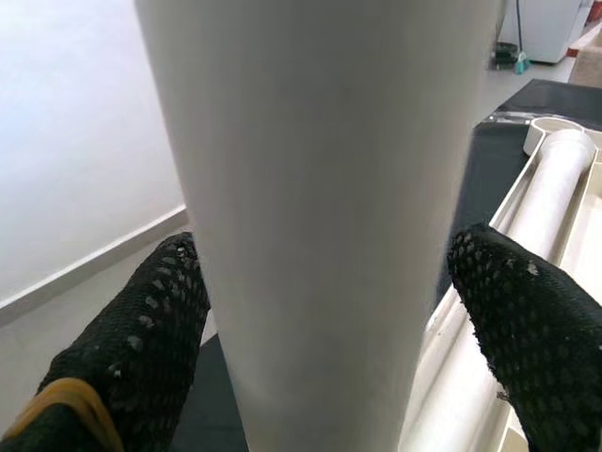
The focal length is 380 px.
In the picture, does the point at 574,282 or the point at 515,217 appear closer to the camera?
the point at 574,282

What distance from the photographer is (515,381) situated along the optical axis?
70 mm

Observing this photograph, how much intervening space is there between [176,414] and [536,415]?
0.203 feet

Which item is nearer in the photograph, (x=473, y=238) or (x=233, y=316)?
(x=233, y=316)

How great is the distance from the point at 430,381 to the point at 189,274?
0.204 metres

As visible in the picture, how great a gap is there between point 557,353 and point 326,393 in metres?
0.039

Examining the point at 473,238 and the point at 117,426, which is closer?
the point at 117,426

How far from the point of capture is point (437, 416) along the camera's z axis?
0.694ft

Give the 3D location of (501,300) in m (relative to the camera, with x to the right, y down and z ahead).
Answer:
(0.039, 0.016, 0.076)

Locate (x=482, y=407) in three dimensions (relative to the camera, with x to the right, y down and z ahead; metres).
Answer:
(0.098, 0.104, 0.212)

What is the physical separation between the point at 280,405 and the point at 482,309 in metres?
0.047

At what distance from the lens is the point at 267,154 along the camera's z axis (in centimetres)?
4.8

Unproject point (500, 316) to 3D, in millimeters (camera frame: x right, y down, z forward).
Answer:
(39, 19, 76)

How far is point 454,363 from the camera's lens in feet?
0.758

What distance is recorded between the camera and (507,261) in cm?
7.9

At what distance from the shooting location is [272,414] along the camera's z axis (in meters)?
0.074

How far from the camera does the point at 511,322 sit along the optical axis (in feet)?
0.237

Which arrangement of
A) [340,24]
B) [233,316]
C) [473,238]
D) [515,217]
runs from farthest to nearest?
[515,217], [473,238], [233,316], [340,24]

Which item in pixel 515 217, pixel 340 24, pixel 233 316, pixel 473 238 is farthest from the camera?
pixel 515 217

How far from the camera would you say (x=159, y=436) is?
6.2cm

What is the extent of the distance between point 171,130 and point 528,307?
7.0 centimetres

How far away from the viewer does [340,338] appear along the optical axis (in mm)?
61
